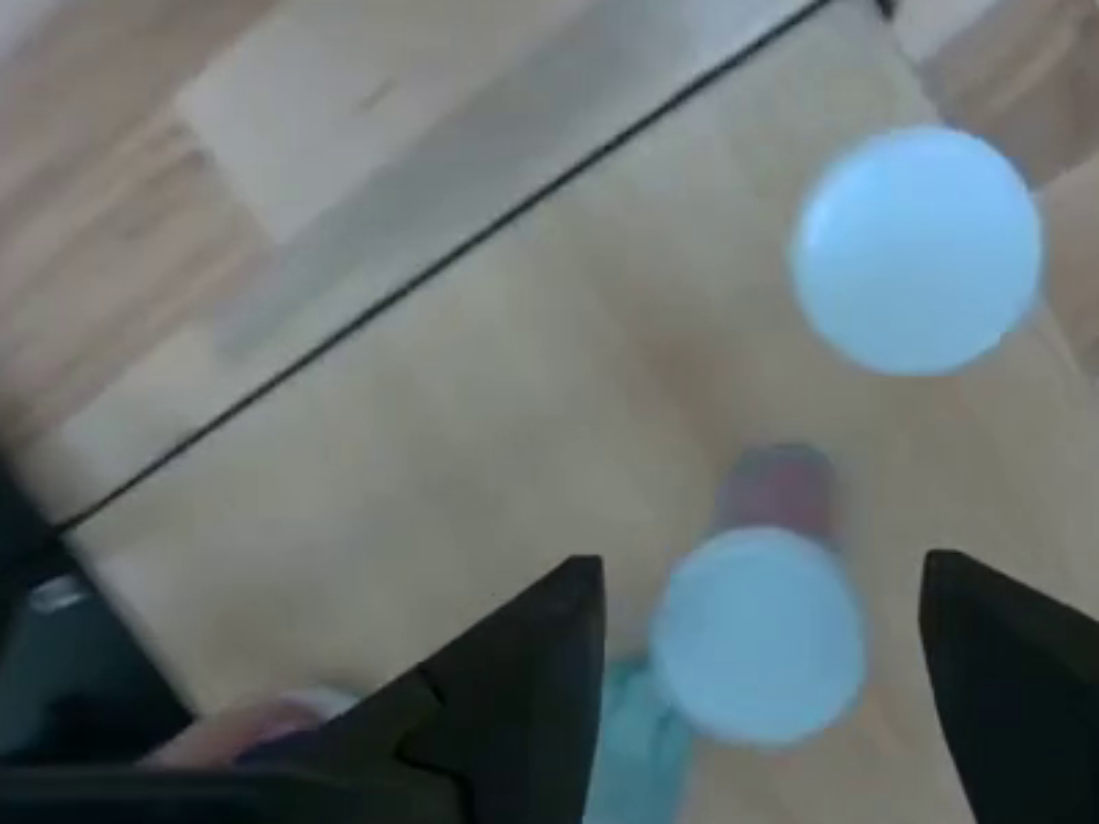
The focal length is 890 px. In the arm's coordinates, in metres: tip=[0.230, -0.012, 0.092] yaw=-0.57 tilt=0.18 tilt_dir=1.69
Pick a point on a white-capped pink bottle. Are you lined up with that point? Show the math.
White-capped pink bottle: pixel (754, 627)
Going straight down, the gripper lands at: (761, 594)
Gap right in the picture ≈ -0.001 m
Gap up in the picture ≈ -0.004 m
Picture right, in the arm's axes = (cos(yaw), sin(yaw)) = (cos(-0.57), sin(-0.57)) = (0.842, -0.540)
Picture up, in the arm's axes = (-sin(yaw), cos(yaw)) = (0.540, 0.842)
Move = gap right × picture right + gap up × picture up = -0.001 × (0.842, -0.540) + (-0.004) × (0.540, 0.842) = (-0.003, -0.003) m
Goal = tip + move = (0.230, -0.012) + (-0.003, -0.003) = (0.227, -0.015) m
Length of the move = √((-0.003)² + (-0.003)²) = 0.004 m
Lined up (within 0.02 m)? 0.004 < 0.02, so yes
